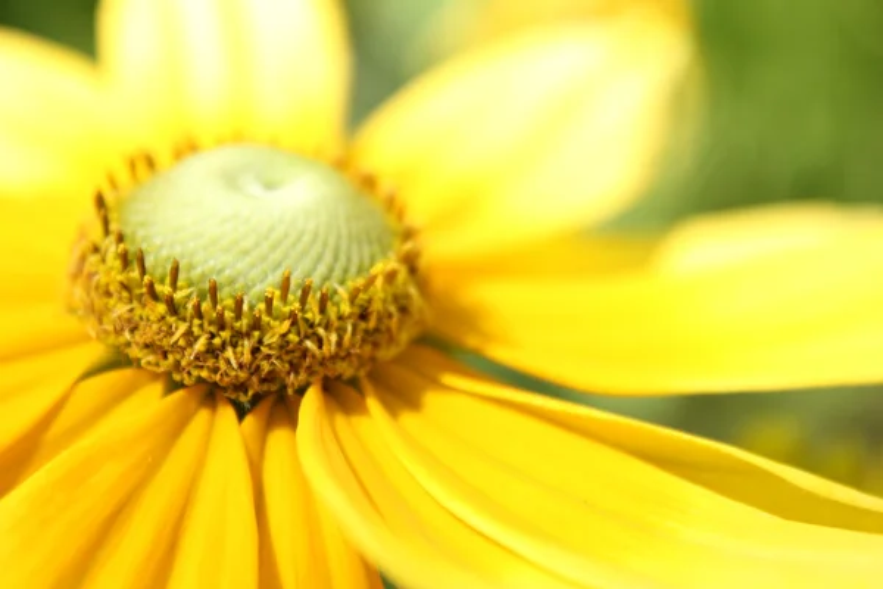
The yellow petal located at [529, 134] is it farther from camera than the flower disc? Answer yes or no. Yes
how far away is the ring of stamen from the camera in this shot
Measure in centimetres. Roughly is fine. Tell me briefly. 10 centimeters or so.
The point at [206, 339] — depth, in centimetres? Roughly is fine. Answer in a sentence. It's about 10 centimeters away.
What depth does the camera see the point at [156, 208] at, in centimetres? Roughly is fine. Answer in a sentence. The depth is 10 centimeters.
From the camera, how far is the point at [127, 128], in centimetres? Roughly is fine. Answer in a sentence. It's about 12 centimeters away.
